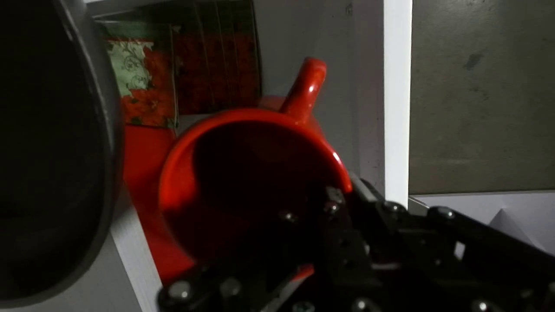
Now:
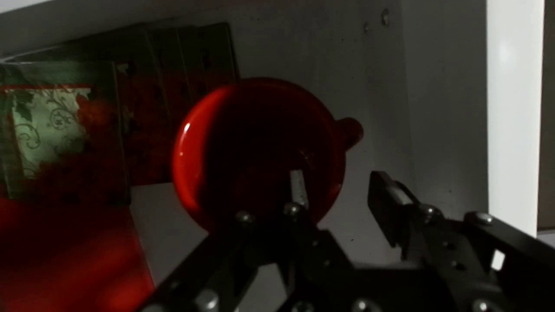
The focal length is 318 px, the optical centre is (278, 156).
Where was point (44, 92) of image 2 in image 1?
[121, 43]
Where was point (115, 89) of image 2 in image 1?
[171, 44]
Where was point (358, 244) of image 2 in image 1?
hidden
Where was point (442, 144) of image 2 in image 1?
[366, 87]
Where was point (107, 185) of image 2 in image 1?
[162, 113]
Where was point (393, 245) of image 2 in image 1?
on the gripper
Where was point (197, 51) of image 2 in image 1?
[230, 19]
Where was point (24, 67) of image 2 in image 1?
[108, 24]
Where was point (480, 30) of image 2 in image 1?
[378, 27]
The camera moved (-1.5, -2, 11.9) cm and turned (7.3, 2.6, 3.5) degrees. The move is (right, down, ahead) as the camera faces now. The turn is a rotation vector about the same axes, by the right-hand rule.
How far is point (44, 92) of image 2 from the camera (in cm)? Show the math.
In image 1: (121, 43)
Lens distortion: small
With the camera's turn undone = (121, 43) rotated by (-7.3, -2.6, -3.5) degrees = (103, 95)
Parallax in x = 103 - 44 = 59 px
Pixels from centre = 103 - 278 = -175 px
Depth = (focal length × move right - pixels from centre × move ahead) / parallax = (318 × (-1.5) - (-175) × 11.9) / 59 = (-477 - (-2082.5)) / 59 = 1605.5 / 59 = 27.2 cm
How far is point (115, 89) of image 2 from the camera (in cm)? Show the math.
In image 1: (171, 44)
Lens distortion: small
With the camera's turn undone = (171, 44) rotated by (-7.3, -2.6, -3.5) degrees = (153, 93)
Parallax in x = 153 - 115 = 38 px
Pixels from centre = 153 - 278 = -125 px
Depth = (focal length × move right - pixels from centre × move ahead) / parallax = (318 × (-1.5) - (-125) × 11.9) / 38 = (-477 - (-1487.5)) / 38 = 1010.5 / 38 = 26.6 cm
